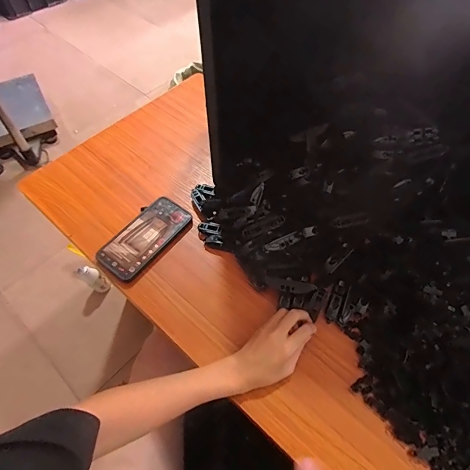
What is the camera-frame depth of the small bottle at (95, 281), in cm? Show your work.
Edge pixels: (79, 267), (109, 291)
Physical size across the view: about 12.3 cm
Size in pixels = sqrt((109 - 79)^2 + (291 - 267)^2) = 38 px
Focal length: about 340 px
Distance from the camera = focal length * physical size / size in pixels = 340 * 12.3 / 38 = 110.1 cm
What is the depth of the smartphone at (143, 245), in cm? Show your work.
Edge pixels: (110, 272), (178, 205)
Physical size across the view: about 16.6 cm
Size in pixels = sqrt((178 - 110)^2 + (272 - 205)^2) = 95 px
Distance from the camera = focal length * physical size / size in pixels = 340 * 16.6 / 95 = 59.4 cm
